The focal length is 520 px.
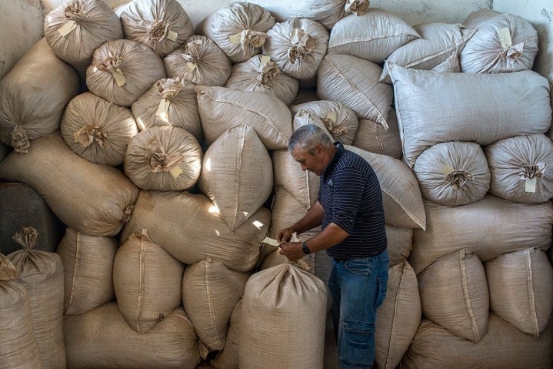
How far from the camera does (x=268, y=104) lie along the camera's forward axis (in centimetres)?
296

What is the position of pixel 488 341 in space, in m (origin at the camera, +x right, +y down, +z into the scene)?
(1.15, 0.85, 2.85)

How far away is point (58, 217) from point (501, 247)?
2.45 metres

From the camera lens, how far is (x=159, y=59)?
3.10m

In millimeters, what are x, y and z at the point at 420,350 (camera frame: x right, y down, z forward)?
(791, 913, 2877)

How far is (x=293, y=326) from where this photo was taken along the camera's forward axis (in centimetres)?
245

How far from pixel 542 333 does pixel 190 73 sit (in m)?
2.48

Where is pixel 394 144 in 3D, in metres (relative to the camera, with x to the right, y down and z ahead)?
(0.72, -0.24, 3.19)

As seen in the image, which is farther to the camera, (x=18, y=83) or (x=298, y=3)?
(x=298, y=3)

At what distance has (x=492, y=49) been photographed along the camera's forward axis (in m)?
3.06

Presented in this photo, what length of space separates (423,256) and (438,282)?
16 cm

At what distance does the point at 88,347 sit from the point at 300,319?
1213 mm

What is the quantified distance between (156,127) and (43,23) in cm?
128

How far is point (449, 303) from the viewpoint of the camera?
113 inches

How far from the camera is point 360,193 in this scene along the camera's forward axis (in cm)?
227

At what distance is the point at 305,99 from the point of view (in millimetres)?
3379

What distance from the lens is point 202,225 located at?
280 centimetres

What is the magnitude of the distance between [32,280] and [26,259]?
0.38ft

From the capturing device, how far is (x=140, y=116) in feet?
9.57
